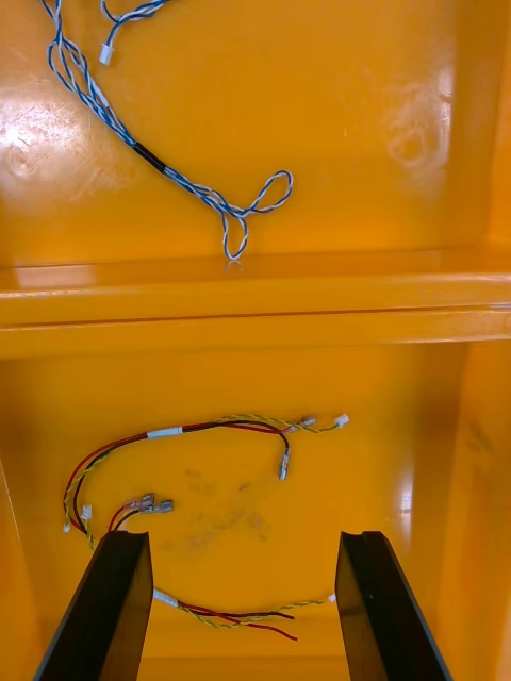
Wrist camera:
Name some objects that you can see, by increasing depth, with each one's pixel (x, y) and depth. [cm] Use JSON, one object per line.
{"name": "yellow plastic bin", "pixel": [378, 295], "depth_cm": 17.9}
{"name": "blue white twisted cable", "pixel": [66, 61], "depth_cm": 20.8}

